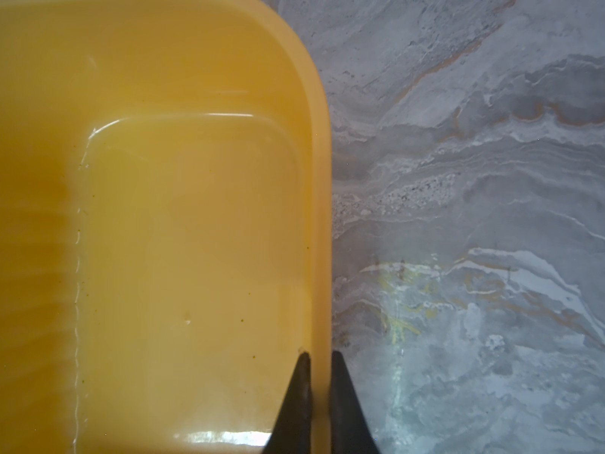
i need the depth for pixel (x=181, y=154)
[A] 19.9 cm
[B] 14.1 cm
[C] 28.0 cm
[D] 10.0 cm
B
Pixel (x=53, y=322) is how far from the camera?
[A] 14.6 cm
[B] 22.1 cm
A
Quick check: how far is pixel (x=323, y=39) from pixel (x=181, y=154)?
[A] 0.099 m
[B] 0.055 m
A
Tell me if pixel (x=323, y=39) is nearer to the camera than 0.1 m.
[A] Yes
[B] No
B
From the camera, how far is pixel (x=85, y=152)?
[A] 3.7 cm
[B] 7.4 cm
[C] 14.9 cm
C
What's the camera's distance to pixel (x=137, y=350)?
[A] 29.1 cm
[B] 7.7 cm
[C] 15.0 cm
C
